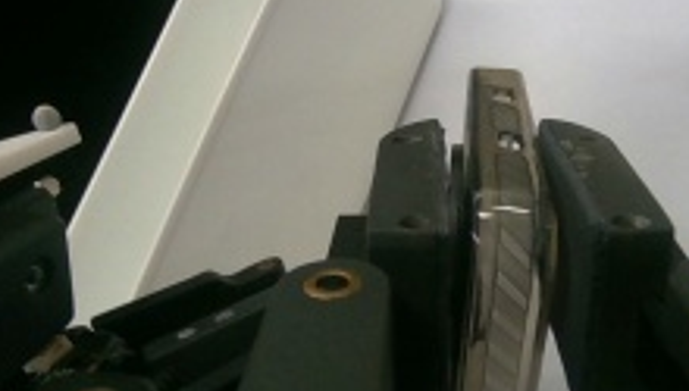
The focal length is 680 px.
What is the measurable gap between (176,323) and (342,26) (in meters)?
0.17

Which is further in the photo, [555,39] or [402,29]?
[402,29]

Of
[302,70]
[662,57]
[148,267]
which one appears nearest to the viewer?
[662,57]

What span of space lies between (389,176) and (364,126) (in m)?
0.24

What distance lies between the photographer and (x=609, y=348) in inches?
2.98

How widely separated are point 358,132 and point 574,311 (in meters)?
0.25

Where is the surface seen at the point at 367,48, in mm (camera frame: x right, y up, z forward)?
(12, 70, 323)

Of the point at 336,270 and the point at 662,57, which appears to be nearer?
the point at 336,270

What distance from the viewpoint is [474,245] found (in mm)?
82

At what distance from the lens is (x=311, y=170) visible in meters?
0.31

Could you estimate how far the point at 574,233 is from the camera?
0.265 feet

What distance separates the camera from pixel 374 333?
0.211 feet

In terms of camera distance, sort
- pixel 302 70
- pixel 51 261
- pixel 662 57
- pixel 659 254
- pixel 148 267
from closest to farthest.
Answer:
pixel 659 254 < pixel 51 261 < pixel 662 57 < pixel 148 267 < pixel 302 70

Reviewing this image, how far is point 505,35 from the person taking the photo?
0.31 metres

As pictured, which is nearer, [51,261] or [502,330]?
[502,330]

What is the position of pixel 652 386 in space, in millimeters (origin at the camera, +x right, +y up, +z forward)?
(34, -21, 71)

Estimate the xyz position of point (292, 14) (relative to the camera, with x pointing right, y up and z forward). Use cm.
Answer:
(-2.1, 7.7, 29.4)

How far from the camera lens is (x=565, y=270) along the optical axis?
0.08 m

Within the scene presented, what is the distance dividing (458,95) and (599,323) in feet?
0.85

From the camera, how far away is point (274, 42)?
29.1cm

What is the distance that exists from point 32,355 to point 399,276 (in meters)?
0.12

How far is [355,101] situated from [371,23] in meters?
0.04

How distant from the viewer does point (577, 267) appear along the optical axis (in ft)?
0.26
